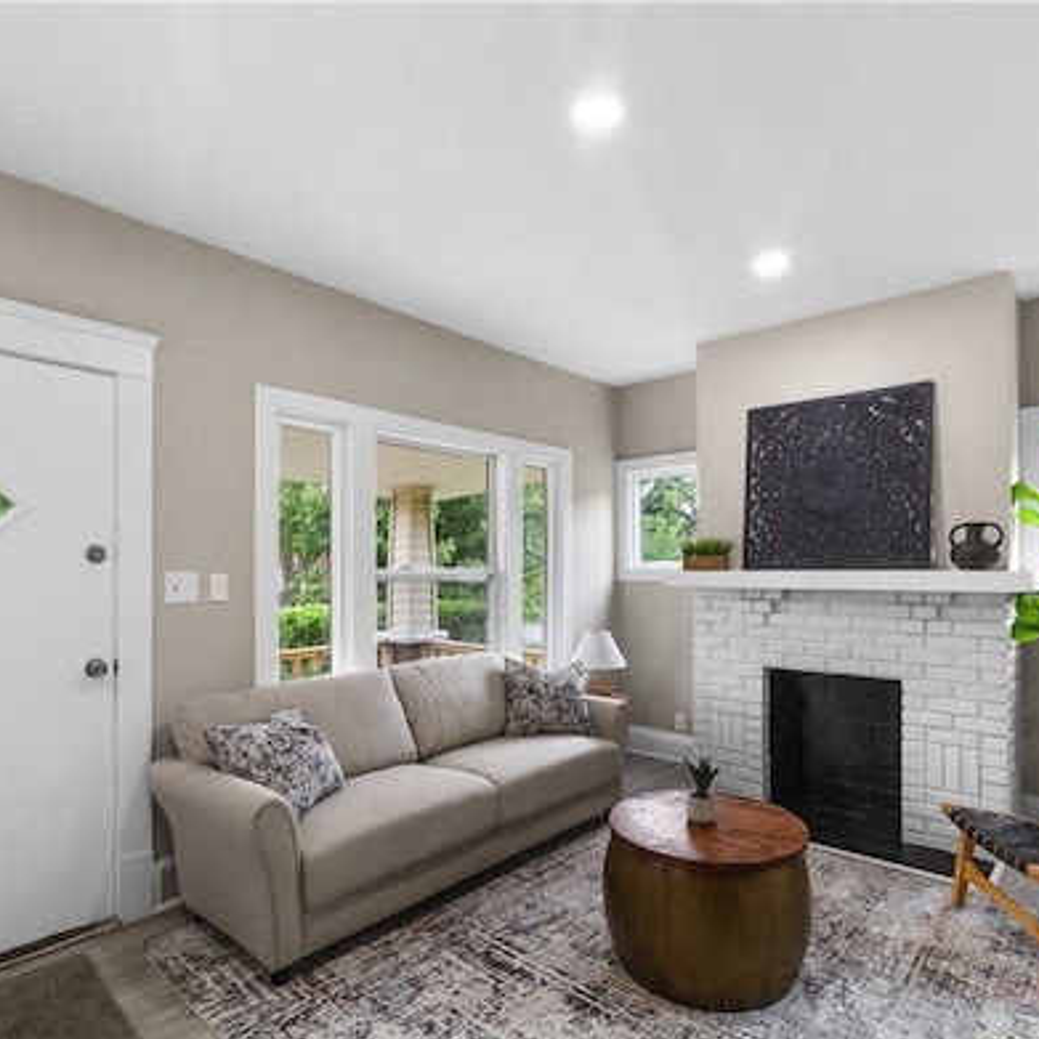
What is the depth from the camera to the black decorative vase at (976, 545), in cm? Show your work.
Opposite edges: (947, 542), (1004, 542)
True size across the view ≈ 26.1 cm
Size in pixels = 1004 - 947 = 57 px
Focal length ≈ 730 px
Depth = focal length * true size / size in pixels = 730 * 26.1 / 57 = 334.3 cm
